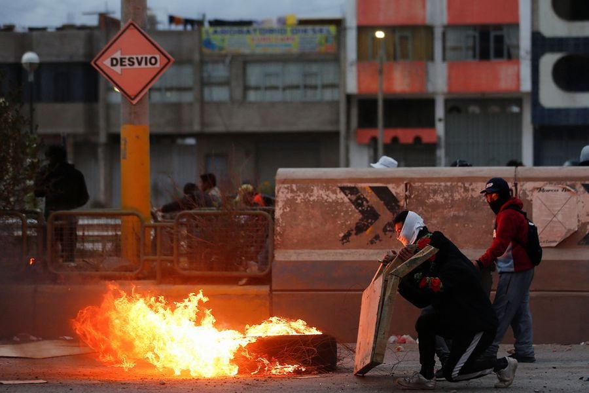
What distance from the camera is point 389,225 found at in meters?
18.7

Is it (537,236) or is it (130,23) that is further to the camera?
(130,23)

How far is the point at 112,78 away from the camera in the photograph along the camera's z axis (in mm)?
20469

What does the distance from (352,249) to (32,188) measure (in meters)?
3.72

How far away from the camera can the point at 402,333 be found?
61.2 feet

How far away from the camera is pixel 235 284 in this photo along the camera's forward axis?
19437 mm

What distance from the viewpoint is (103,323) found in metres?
17.2

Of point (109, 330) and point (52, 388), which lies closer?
point (52, 388)

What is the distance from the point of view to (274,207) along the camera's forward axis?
63.8 feet

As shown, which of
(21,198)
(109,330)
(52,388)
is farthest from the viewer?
(21,198)

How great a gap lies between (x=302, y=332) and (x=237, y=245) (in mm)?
3299

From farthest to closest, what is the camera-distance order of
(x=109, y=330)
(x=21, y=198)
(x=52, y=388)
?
(x=21, y=198) > (x=109, y=330) > (x=52, y=388)

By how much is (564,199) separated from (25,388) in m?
6.84

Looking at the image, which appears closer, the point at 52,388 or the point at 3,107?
the point at 52,388

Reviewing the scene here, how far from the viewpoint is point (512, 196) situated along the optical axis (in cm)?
1736

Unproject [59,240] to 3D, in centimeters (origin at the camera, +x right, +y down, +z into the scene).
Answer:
(-254, 48, 1958)

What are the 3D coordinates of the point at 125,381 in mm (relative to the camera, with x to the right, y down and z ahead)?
(-1333, 1462, 14336)

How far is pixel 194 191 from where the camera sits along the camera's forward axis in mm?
21266

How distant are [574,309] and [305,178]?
3080 mm

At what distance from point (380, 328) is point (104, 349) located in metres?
4.88

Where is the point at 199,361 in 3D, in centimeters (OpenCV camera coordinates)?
(-79, 137, 1505)

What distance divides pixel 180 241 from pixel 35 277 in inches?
66.4

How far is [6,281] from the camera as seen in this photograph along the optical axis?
765 inches
